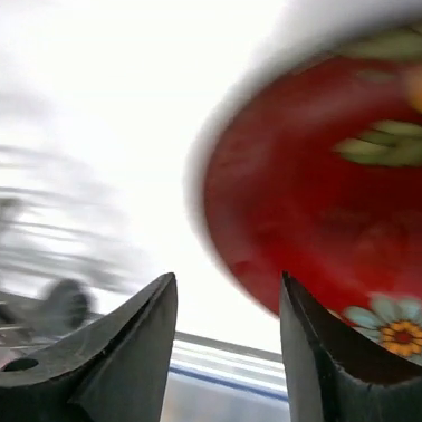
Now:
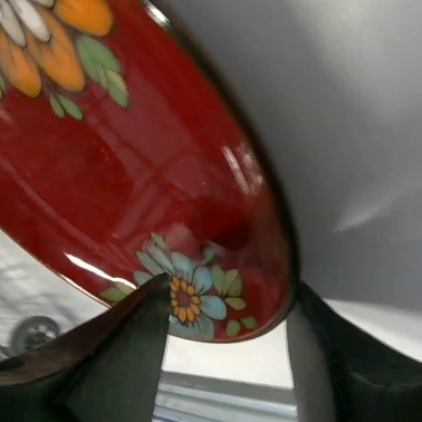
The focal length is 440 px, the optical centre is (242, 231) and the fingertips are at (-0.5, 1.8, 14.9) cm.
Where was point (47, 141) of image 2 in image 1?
[408, 216]
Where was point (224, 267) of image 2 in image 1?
out of view
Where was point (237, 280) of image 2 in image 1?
out of view
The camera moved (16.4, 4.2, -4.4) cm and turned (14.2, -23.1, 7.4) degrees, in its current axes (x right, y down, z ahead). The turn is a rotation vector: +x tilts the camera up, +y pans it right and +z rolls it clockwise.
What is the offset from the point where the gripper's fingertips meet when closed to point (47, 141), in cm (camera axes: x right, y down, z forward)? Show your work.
In image 1: (408, 216)
Lens distortion: small
Corrected for the turn = (408, 216) rotated by (-14.2, 23.1, -7.4) degrees = (674, 297)
Shift in x = 674 - 47 = 627 px
Pixels from centre = 674 - 242 = 432 px
Depth = (focal length * move right - pixels from centre * move ahead) / shift = (440 * 16.4 - 432 * (-4.4)) / 627 = (7216 - (-1900.8)) / 627 = 9116.8 / 627 = 14.5 cm
Right of the camera = (x - centre x) * depth / focal length = (47 - 242) * 14.5 / 440 = -6.4 cm
Down from the camera = (y - centre y) * depth / focal length = (141 - 231) * 14.5 / 440 = -3.0 cm
Offset = (right, down, depth) - fingertips = (-6.4, -3.0, 14.5) - (-0.5, 1.8, 14.9) = (-5.9, -4.8, -0.4) cm
If I closed now, would that point be between the fingertips? no
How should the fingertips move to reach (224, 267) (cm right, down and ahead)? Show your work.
In image 1: out of view, so can't triangulate
Depth by eye ~ 14.0 cm
Right of the camera = (x - centre x) * depth / focal length = (224 - 242) * 14.0 / 440 = -0.6 cm
Down from the camera = (y - centre y) * depth / focal length = (267 - 231) * 14.0 / 440 = 1.1 cm
Offset = (right, down, depth) - fingertips = (-0.6, 1.1, 14.0) - (-0.5, 1.8, 14.9) = (-0.1, -0.7, -0.9) cm
If I closed now, would that point be between the fingertips? maybe
